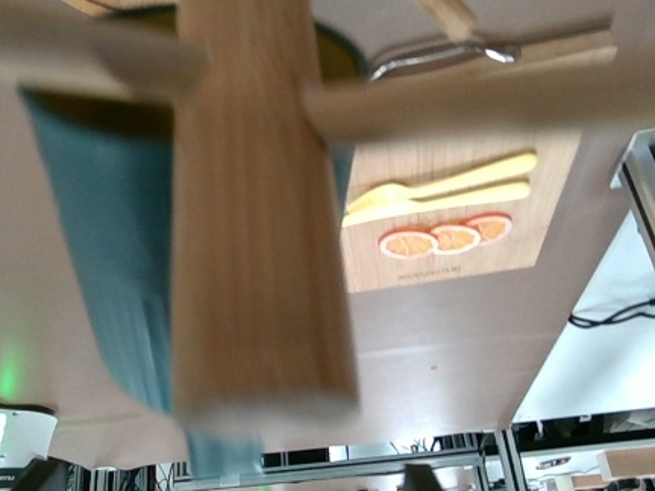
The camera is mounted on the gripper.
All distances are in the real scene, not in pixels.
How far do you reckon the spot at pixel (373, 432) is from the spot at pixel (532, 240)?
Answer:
0.989 meters
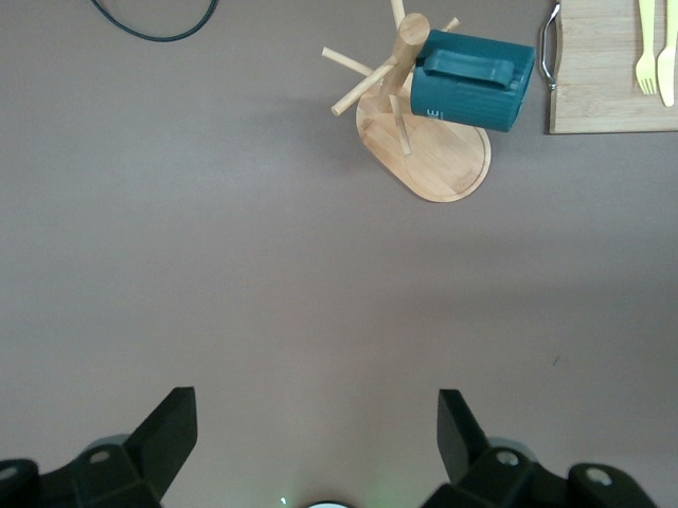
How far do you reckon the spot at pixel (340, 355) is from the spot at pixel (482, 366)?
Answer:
0.233 meters
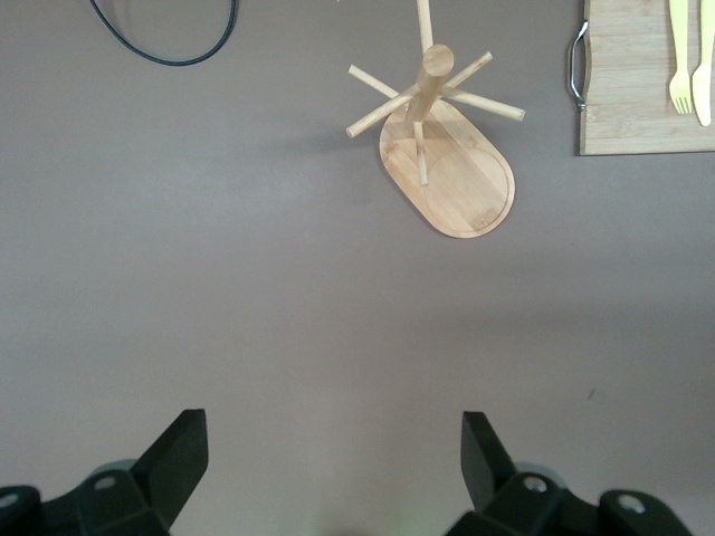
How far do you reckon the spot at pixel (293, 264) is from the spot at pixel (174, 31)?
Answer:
0.371 meters
